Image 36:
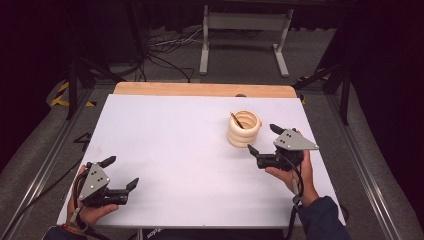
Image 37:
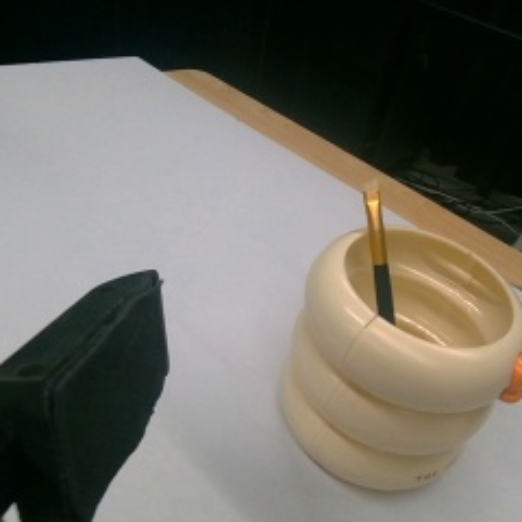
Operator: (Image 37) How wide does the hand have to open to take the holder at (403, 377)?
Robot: 9.8 cm.
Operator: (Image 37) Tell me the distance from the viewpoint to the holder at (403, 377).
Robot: 18.0 cm.
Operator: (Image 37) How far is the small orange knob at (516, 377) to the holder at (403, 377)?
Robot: 4.8 cm.
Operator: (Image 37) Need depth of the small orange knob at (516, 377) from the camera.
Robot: 19.0 cm.
